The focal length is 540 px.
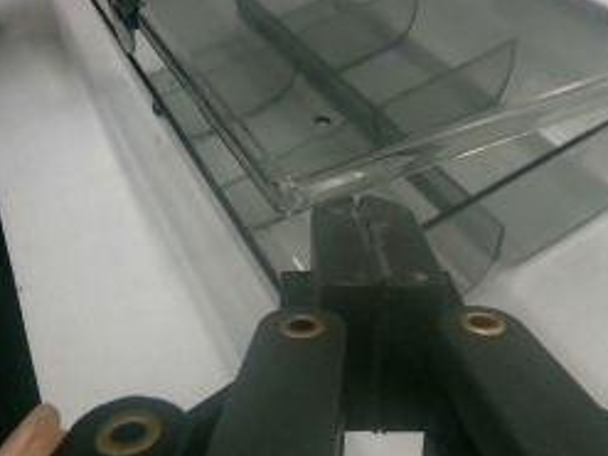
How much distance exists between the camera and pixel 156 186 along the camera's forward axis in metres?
0.207

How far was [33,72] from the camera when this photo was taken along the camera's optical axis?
27.7 centimetres

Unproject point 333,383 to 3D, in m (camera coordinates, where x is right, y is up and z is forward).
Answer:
(0.003, -0.018, 0.062)

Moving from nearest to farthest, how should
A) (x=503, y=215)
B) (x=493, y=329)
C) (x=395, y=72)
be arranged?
(x=493, y=329) → (x=503, y=215) → (x=395, y=72)

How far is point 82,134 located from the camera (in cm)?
23.6

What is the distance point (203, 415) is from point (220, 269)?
11.5 centimetres

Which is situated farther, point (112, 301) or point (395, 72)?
point (395, 72)

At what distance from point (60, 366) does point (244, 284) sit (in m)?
0.061

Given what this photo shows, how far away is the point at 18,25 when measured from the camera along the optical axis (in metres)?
0.313

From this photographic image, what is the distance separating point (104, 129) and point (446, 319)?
20.2 cm

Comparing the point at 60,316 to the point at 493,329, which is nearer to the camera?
the point at 493,329

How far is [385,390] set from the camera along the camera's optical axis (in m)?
0.079

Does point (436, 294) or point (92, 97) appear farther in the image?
point (92, 97)

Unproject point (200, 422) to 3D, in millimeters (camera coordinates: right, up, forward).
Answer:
(-12, -22, 61)

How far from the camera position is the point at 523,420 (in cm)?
5.4

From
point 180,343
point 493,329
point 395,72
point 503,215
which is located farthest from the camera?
point 395,72

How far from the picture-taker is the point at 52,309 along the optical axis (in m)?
0.178

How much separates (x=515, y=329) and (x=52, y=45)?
29.5cm

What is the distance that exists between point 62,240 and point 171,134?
6.0cm

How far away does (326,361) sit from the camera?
6.6 centimetres

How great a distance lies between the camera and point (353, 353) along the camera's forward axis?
8.0cm

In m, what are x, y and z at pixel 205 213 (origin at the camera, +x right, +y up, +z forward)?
(-0.035, 0.005, 0.193)

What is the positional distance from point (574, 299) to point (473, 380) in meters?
0.105
